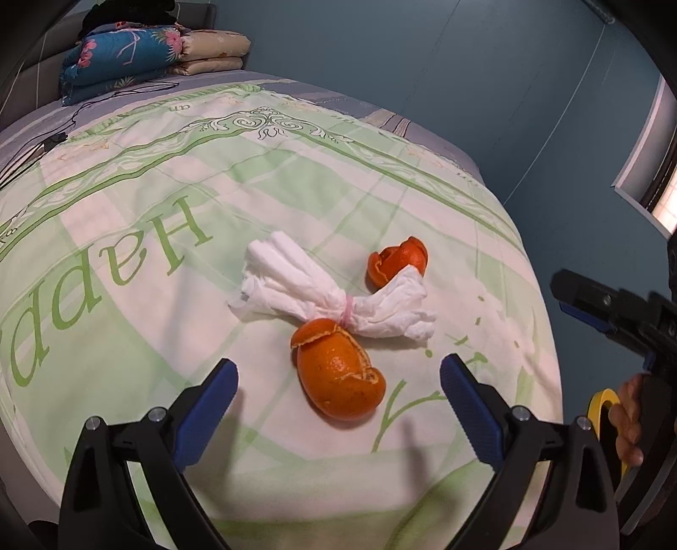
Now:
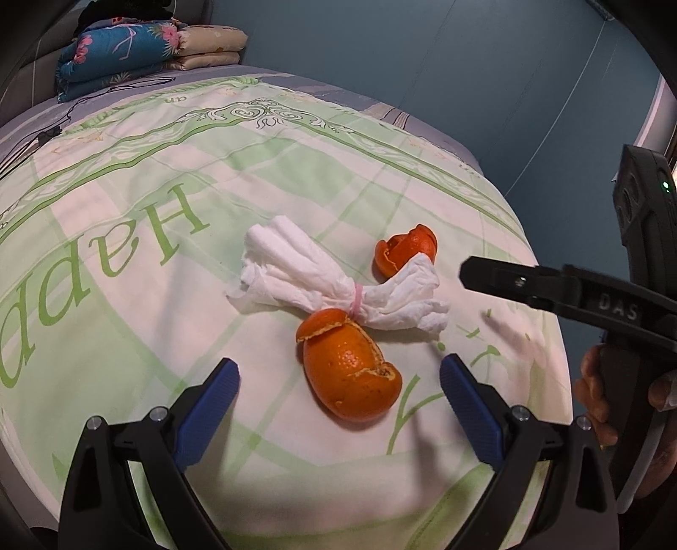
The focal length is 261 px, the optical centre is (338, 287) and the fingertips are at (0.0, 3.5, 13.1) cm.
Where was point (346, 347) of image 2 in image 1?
[334, 353]
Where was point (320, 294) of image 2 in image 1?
[313, 305]
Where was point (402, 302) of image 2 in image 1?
[390, 312]
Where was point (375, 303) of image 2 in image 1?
[364, 313]
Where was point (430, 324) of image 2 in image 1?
[416, 332]
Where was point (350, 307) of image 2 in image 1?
[341, 316]
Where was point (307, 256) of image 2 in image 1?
[302, 269]
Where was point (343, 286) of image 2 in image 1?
[334, 297]
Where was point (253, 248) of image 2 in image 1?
[252, 262]
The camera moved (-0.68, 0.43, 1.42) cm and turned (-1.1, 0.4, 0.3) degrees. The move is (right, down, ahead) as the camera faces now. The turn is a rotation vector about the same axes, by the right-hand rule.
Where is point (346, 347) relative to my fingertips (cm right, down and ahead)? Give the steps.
Same point in image 1: (334, 353)
Lens distortion: too large to triangulate
Estimated depth ~ 12.0 cm
Right of the camera = (x - centre x) * depth / focal length = (346 - 338) * 12.0 / 261 = 0.4 cm
Down from the camera = (y - centre y) * depth / focal length = (347 - 287) * 12.0 / 261 = 2.8 cm
From the fingertips = (right, down, depth) - fingertips = (0.4, 2.8, 12.0) - (0.0, 3.5, 13.1) = (0.4, -0.7, -1.1) cm
Would closing now pinch that exact spot? yes
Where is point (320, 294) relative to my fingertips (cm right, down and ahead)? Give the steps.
Same point in image 1: (313, 305)
Lens distortion: small
With the camera's turn undone = (313, 305) rotated by (1.1, -0.4, -0.3) degrees = (311, 300)
Shift in x = 311 - 320 = -9 px, too small to triangulate
Estimated depth ~ 15.4 cm
Right of the camera = (x - centre x) * depth / focal length = (320 - 338) * 15.4 / 261 = -1.1 cm
Down from the camera = (y - centre y) * depth / focal length = (294 - 287) * 15.4 / 261 = 0.4 cm
From the fingertips = (right, down, depth) - fingertips = (-1.1, 0.4, 15.4) - (0.0, 3.5, 13.1) = (-1.1, -3.1, 2.3) cm
Would closing now pinch that exact spot? no
